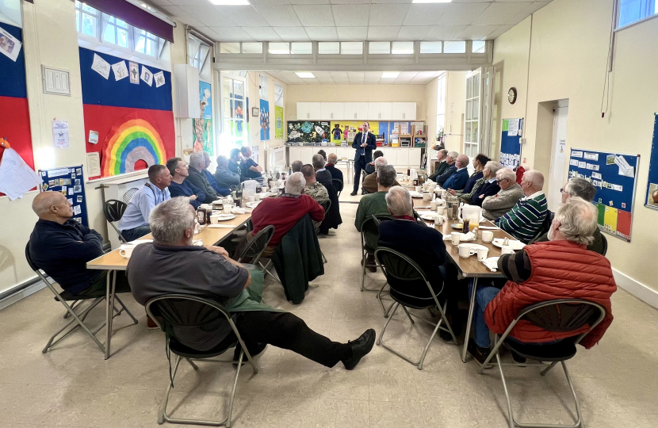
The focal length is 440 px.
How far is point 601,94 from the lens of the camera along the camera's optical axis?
4641 millimetres

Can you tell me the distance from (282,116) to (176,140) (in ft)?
27.3

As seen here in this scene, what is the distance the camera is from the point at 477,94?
311 inches

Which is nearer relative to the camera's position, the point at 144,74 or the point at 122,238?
the point at 122,238

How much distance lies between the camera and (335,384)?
2660 mm

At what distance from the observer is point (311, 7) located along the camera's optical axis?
19.5ft

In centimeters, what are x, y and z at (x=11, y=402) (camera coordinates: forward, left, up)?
(247, 179, -106)

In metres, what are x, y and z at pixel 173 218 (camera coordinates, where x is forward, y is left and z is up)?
(2.08, 0.74, -0.02)

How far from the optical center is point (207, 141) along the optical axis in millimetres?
8102

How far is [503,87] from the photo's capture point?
757 cm

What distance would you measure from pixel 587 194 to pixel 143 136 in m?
5.31

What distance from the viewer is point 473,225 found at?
342cm

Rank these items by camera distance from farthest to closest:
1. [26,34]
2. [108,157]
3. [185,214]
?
[108,157]
[26,34]
[185,214]

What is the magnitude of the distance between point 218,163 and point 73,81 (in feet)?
8.65

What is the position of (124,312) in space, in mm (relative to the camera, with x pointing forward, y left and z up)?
(3689, 1720, -831)

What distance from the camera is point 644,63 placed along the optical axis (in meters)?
3.96

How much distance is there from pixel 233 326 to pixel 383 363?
116cm

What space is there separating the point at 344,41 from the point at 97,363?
268 inches

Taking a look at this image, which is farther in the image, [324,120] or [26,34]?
[324,120]

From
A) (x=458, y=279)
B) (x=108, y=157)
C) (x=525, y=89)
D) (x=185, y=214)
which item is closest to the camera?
(x=185, y=214)

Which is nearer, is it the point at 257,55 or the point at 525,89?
the point at 525,89

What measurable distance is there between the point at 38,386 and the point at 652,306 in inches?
187

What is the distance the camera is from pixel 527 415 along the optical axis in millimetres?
2369
